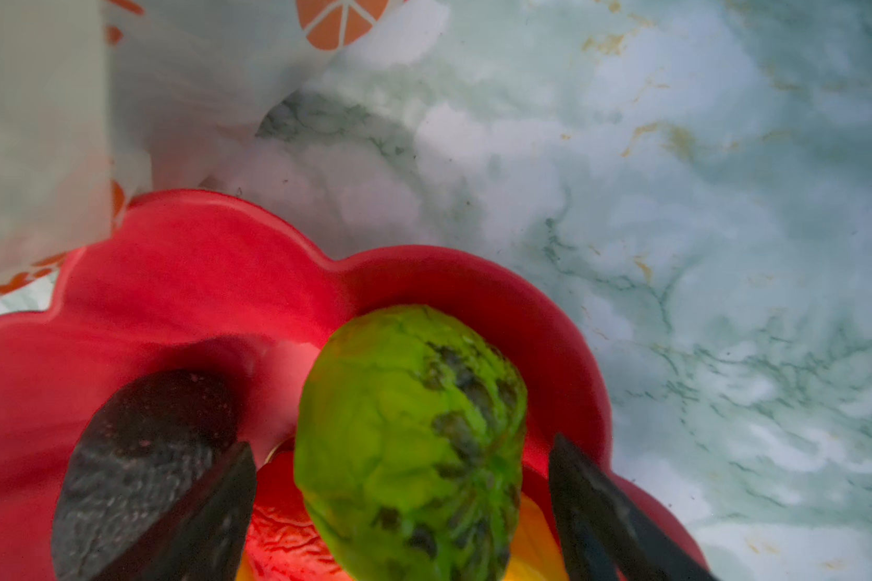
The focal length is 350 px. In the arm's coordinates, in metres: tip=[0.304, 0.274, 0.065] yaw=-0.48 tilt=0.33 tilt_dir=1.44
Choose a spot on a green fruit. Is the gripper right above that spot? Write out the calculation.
Green fruit: pixel (415, 402)
Where the gripper would land: (395, 458)
Gap right in the picture ≈ 0.005 m
Gap up in the picture ≈ 0.024 m
Picture right, in the arm's axes = (cos(yaw), sin(yaw)) = (cos(-0.48), sin(-0.48)) = (0.887, -0.462)
Picture up, in the arm's axes = (-sin(yaw), cos(yaw)) = (0.462, 0.887)
Move = gap right × picture right + gap up × picture up = 0.005 × (0.887, -0.462) + 0.024 × (0.462, 0.887) = (0.016, 0.019) m
Goal = tip + move = (0.304, 0.274) + (0.016, 0.019) = (0.320, 0.293) m
Distance to move = √(0.016² + 0.019²) = 0.025 m
Lined up (within 0.02 m)? 0.025 ≥ 0.02, so no
